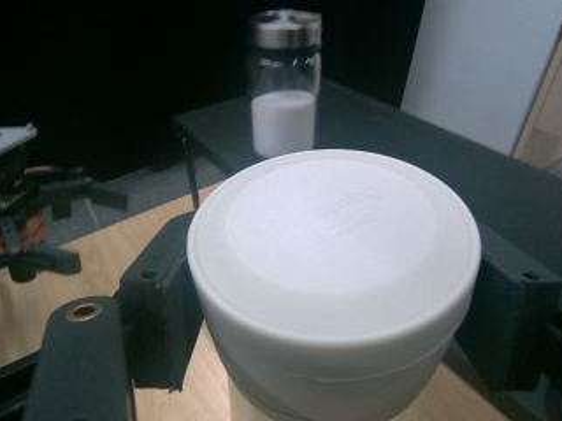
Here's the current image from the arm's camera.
Question: Relative to the camera, is the surface at column 518, row 120 nearer than the tub near column 334, row 272? Return a boolean.
Answer: false

Question: Given the jar near column 283, row 85 and the surface at column 452, row 46, return the one farther from the camera.
Answer: surface at column 452, row 46

Question: How far from the camera would you say the surface at column 482, row 113 is (metres)? Leave out the unit.
Answer: 1.62

Question: What's the camera depth reading for the surface at column 338, row 206 (metres)? Leave out the unit.
Answer: 0.09

Question: Which one is farther, camera-wise: the surface at column 538, row 88 or the surface at column 162, row 351?
Answer: surface at column 538, row 88

Question: how far away is the surface at column 527, row 44 from the camera in this shot
Answer in metres. Leave out the unit.
Answer: 1.38

